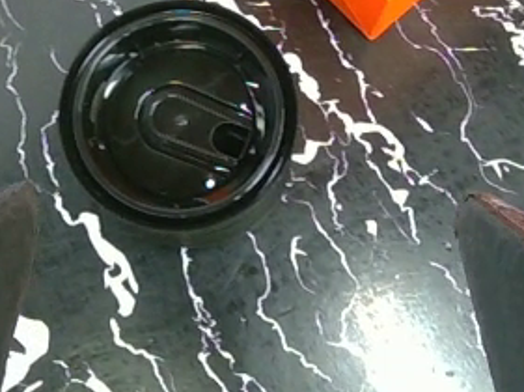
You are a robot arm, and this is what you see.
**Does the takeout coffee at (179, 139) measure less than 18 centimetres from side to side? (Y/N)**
Y

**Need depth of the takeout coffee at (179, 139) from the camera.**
Estimated at 287 millimetres.

